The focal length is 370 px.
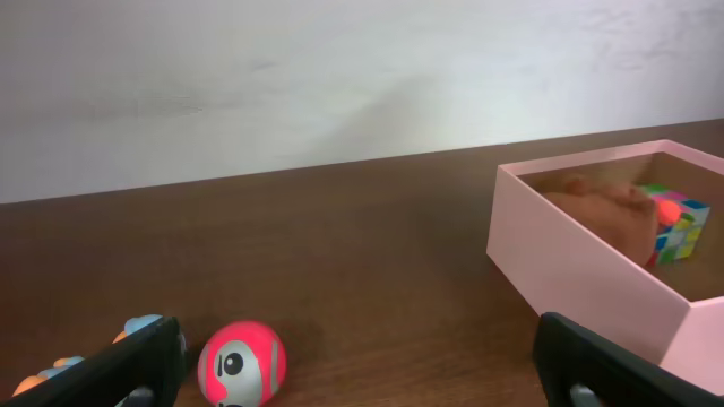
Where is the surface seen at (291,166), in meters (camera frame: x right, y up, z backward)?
(-0.124, 0.064, -0.624)

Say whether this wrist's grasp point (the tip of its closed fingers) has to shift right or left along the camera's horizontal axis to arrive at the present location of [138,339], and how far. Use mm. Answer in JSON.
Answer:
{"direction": "left", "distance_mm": 47}

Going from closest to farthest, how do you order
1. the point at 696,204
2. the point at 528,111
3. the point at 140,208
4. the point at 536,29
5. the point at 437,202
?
1. the point at 696,204
2. the point at 437,202
3. the point at 140,208
4. the point at 536,29
5. the point at 528,111

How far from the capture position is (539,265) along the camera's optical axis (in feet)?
0.99

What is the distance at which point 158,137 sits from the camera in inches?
22.38

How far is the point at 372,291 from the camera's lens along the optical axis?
0.35 metres

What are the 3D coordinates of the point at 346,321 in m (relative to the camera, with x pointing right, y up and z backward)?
(-0.016, -0.103, -0.322)

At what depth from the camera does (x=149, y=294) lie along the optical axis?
0.37m

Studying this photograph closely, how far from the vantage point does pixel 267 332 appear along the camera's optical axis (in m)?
0.25

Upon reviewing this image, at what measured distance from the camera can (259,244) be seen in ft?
1.43

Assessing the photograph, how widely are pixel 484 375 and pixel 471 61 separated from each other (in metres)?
0.48

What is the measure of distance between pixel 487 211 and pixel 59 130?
0.63 m

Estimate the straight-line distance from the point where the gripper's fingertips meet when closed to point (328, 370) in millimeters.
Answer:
210

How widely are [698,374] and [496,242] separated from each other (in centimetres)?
17.5

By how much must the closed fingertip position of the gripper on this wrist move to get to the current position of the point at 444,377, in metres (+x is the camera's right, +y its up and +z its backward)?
(0.059, -0.093, -0.173)

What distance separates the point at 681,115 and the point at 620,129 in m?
0.12

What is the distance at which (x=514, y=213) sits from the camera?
325 millimetres

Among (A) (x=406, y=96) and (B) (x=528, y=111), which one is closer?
(A) (x=406, y=96)

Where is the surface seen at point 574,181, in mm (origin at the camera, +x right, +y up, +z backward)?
(193, 21, -337)

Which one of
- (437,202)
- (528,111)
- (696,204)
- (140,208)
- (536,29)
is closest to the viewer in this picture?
(696,204)

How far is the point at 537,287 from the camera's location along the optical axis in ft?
1.01

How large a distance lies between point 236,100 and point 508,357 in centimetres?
49.9

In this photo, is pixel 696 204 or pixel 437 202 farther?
pixel 437 202

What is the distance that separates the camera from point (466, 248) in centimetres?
40.0

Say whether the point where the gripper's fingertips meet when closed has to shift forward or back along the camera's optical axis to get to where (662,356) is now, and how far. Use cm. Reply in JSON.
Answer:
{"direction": "forward", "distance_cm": 10.6}

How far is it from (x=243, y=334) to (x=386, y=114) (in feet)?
1.47
